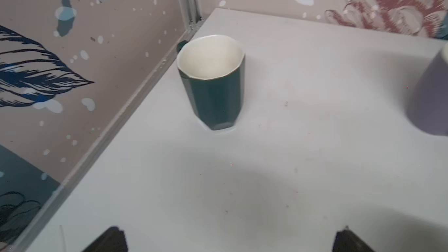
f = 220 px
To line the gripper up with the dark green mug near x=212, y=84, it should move 2.3 centimeters left and 0.2 centimeters up.
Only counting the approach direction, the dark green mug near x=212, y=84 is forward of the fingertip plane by 17.6 centimeters.
